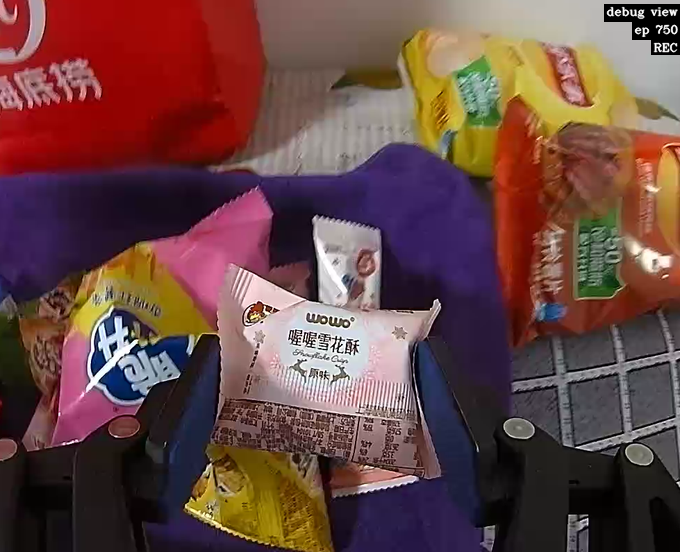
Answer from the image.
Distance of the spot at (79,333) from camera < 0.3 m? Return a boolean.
true
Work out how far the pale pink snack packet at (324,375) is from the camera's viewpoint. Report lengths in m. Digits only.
0.111
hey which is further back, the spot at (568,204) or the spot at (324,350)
spot at (568,204)
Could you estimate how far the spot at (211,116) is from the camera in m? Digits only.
0.214
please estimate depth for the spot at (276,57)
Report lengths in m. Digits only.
0.297
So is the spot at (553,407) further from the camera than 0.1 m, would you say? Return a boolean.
true
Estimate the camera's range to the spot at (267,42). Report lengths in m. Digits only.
0.285
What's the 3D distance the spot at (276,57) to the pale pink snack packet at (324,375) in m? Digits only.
0.272
